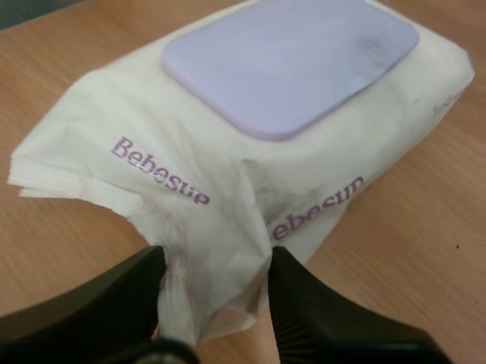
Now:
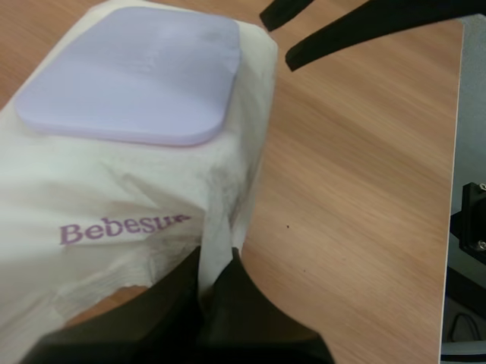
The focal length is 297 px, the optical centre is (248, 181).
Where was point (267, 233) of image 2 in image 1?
[430, 248]
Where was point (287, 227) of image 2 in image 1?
[457, 247]
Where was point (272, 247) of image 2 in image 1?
[436, 264]
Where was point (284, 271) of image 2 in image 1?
[449, 294]
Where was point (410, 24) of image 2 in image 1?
out of view
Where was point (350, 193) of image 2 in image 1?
out of view
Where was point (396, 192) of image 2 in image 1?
out of view
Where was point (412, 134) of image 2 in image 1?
out of view
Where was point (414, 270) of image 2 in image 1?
out of view
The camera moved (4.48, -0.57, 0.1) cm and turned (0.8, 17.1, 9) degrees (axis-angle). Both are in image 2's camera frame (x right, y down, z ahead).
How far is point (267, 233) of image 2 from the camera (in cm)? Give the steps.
Match in image 1: (430, 248)
Lens distortion: small
Without the rotation = (430, 248) rotated by (-0.8, -17.1, -9) degrees = (332, 224)
Disparity in x = 332 - 267 = 65 px
Pixels from centre = 332 - 248 = 84 px
Depth = (focal length × move right - pixels from centre × move ahead) / disparity = (297 × 4.48 - 84 × 0.1) / 65 = (1330.56 - 8.4) / 65 = 1322.16 / 65 = 20.3 cm
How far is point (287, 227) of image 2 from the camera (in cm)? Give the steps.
Match in image 1: (457, 247)
Lens distortion: small
Without the rotation = (457, 247) rotated by (-0.8, -17.1, -9) degrees = (352, 219)
Disparity in x = 352 - 287 = 65 px
Pixels from centre = 352 - 248 = 104 px
Depth = (focal length × move right - pixels from centre × move ahead) / disparity = (297 × 4.48 - 104 × 0.1) / 65 = (1330.56 - 10.4) / 65 = 1320.16 / 65 = 20.3 cm
